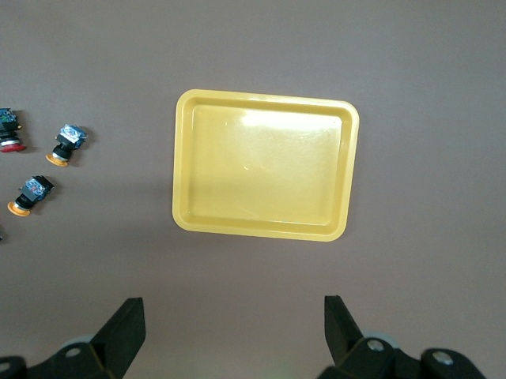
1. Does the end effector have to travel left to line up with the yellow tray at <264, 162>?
no
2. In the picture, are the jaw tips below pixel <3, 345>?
No.
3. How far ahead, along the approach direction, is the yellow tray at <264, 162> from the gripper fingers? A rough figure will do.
0.44 metres.
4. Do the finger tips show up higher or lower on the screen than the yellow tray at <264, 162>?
Lower.
